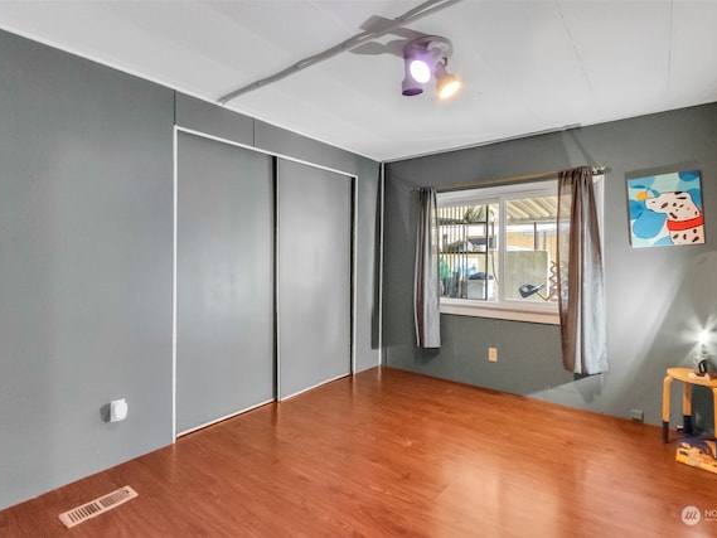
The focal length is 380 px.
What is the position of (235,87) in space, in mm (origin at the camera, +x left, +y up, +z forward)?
(816, 1205, 2524)

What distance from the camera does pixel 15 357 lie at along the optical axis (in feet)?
6.36

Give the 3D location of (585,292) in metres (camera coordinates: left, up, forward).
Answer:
(-1.79, -0.19, 2.89)

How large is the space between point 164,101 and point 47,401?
1879mm

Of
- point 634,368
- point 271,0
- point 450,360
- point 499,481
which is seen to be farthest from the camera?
point 450,360

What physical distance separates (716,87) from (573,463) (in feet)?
8.33

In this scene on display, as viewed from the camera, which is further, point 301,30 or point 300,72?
point 300,72

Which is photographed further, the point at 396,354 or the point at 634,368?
the point at 396,354

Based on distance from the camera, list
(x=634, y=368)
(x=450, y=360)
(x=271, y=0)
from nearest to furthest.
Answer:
(x=271, y=0) → (x=634, y=368) → (x=450, y=360)

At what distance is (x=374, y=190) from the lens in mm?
4297

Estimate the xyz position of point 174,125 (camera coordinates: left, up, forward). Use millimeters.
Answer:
(1223, 958, 2551)

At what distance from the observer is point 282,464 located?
2.31 meters

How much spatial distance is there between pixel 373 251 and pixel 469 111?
1.93m

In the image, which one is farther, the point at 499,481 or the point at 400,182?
the point at 400,182

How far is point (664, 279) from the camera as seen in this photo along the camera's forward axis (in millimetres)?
2699

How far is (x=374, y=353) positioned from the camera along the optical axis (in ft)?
14.2

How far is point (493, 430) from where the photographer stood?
8.93 ft

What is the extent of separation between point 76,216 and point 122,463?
58.3 inches

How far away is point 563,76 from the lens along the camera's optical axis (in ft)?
7.25

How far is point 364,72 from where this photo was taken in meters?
2.23

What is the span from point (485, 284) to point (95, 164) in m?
3.23

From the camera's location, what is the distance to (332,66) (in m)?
2.18

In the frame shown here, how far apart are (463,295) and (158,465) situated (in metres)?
2.90
